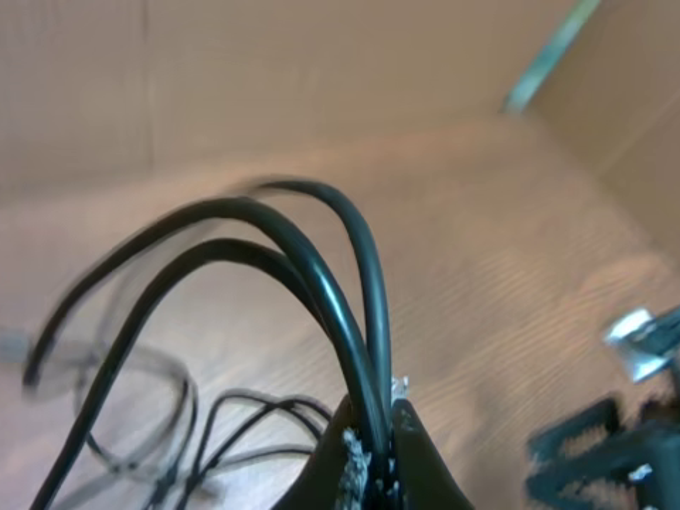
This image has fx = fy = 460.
**Question:** How far back from the lens is pixel (490, 282)?
1. 0.232 m
2. 0.138 m
3. 0.389 m
4. 0.652 m
**Answer:** 4. 0.652 m

**Question:** is pixel (163, 67) more distant from the lens than pixel (114, 228)
1. Yes
2. No
**Answer:** 2. No

**Question:** Please determine how far apart pixel (333, 153) and pixel (490, 282) are.
1. 0.168 m
2. 0.561 m
3. 0.307 m
4. 1.026 m
**Answer:** 3. 0.307 m

**Question:** Is the separation between pixel (72, 238) and the camera under 0.9 m?
1. No
2. Yes
**Answer:** 2. Yes

**Question:** If I'm looking through this camera, how far away is pixel (43, 393)?
1. 0.919 m
2. 0.428 m
**Answer:** 2. 0.428 m

